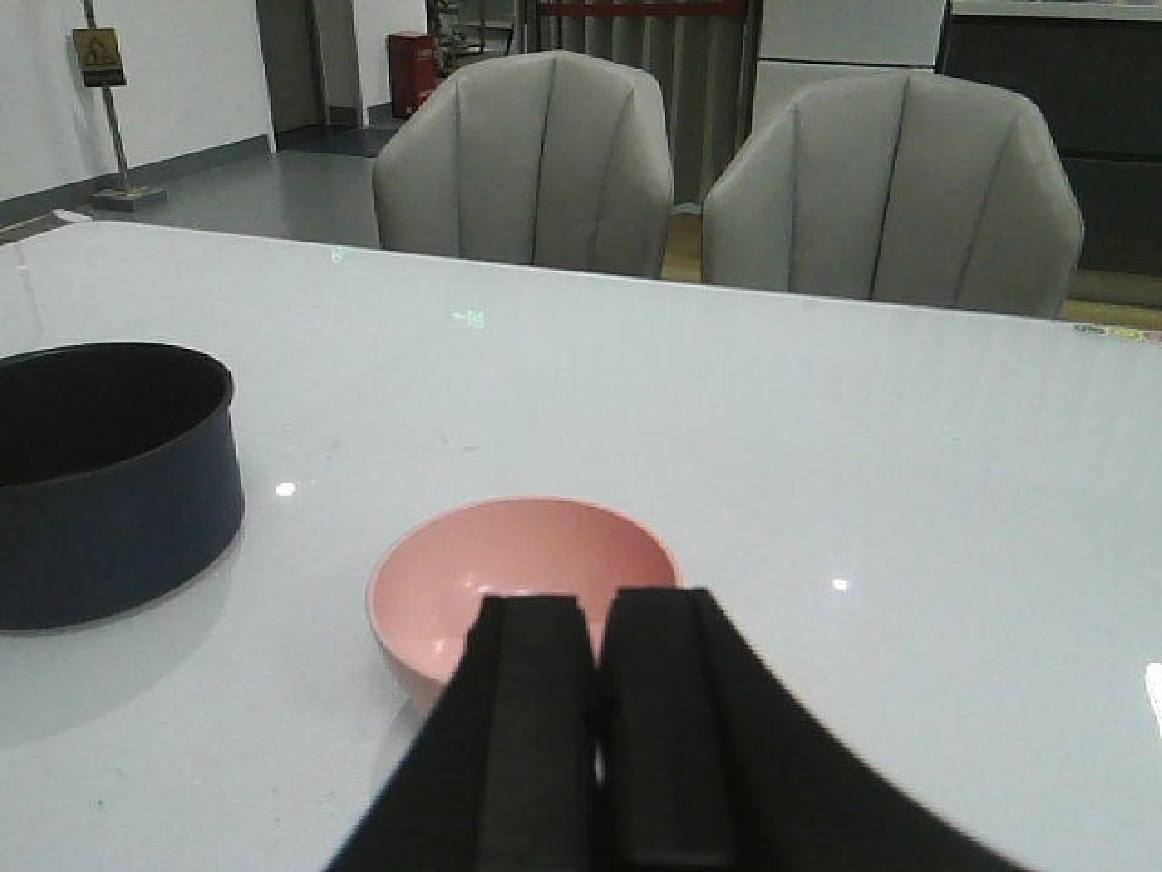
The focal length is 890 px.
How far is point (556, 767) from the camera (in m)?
0.078
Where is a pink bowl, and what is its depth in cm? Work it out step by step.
Position in the image: (514, 545)
Edges: (375, 632), (654, 536)
Apparent span = √((654 − 375)² + (632 − 536)²) = 295 px
Actual span ≈ 13.4 cm
Distance = focal length × actual span ÷ apparent span = 890 × 13.4 ÷ 295 = 40.4 cm
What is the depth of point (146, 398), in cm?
55.5
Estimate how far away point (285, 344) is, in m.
0.772
